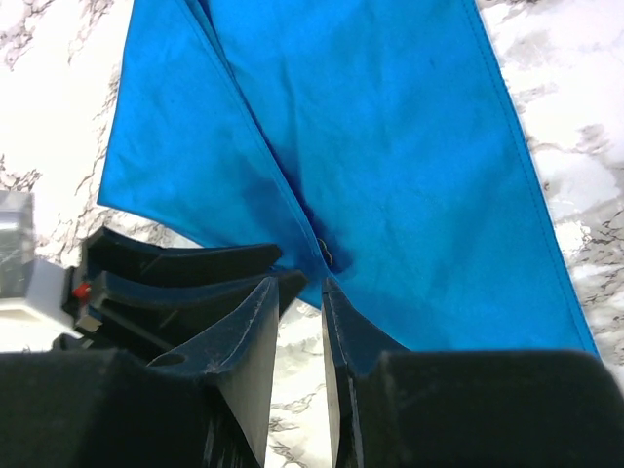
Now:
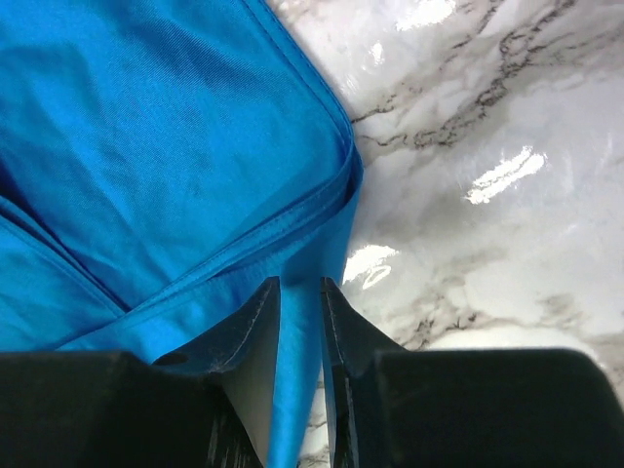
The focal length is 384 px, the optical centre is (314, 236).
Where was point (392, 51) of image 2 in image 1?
out of view
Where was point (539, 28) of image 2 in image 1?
out of view
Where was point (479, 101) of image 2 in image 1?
out of view
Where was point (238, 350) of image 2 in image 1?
on the gripper
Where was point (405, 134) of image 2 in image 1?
out of view
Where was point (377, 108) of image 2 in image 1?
out of view
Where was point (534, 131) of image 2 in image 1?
out of view
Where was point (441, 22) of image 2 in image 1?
out of view
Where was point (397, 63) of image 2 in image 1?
out of view
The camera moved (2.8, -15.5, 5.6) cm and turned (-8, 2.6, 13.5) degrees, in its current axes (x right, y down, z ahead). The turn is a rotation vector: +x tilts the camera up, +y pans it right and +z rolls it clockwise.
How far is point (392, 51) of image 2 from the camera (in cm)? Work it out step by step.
In image 1: out of view, so can't triangulate
Depth ~ 13.7 cm
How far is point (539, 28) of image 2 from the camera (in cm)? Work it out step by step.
In image 1: out of view, so can't triangulate
Depth ~ 12.4 cm
